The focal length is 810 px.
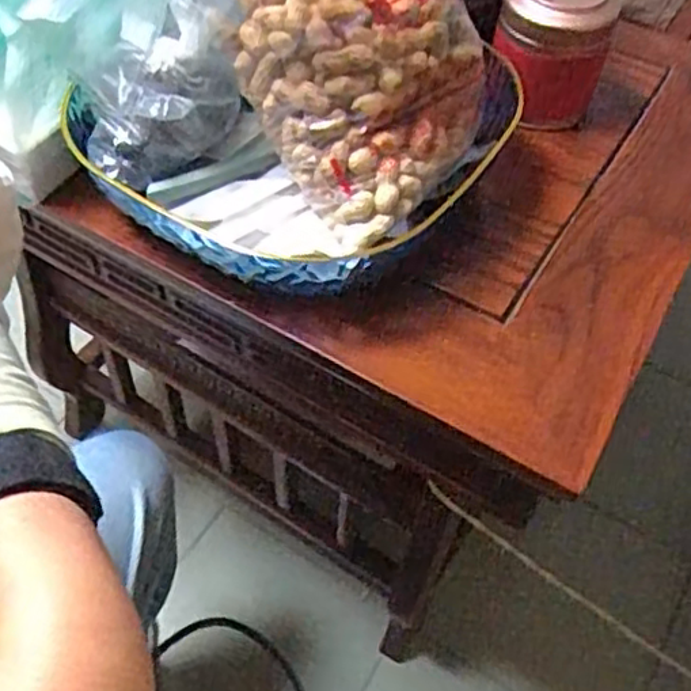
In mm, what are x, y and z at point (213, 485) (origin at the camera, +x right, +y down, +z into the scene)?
(-189, 200, 1161)

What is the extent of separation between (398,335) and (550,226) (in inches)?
4.97

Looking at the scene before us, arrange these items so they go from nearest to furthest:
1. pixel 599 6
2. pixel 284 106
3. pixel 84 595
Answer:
pixel 84 595 → pixel 284 106 → pixel 599 6

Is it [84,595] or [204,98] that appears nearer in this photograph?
[84,595]

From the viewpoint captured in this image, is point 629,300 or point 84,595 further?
point 629,300

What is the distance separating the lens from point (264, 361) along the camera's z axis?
32.82 inches

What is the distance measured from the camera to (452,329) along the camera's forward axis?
441 millimetres

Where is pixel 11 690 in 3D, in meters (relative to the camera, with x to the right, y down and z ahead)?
(-0.084, 0.087, 0.204)

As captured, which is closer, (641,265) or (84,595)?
(84,595)

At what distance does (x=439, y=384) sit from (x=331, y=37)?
0.179 metres

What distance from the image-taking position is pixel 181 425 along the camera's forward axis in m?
1.106

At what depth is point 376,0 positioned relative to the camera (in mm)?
381

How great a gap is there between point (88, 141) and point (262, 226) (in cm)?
11.3

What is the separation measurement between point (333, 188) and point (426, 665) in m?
0.831

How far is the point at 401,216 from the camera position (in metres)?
0.411

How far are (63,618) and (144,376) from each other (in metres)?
0.869

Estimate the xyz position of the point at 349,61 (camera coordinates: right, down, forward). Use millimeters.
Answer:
(2, -136, 383)

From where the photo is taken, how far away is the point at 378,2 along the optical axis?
38.1cm

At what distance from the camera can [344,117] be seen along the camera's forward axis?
0.392 metres

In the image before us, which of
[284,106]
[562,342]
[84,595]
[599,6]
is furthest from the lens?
[599,6]

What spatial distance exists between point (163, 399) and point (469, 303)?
0.717 metres

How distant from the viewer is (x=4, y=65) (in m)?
0.419

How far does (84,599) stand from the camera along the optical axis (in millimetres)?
223
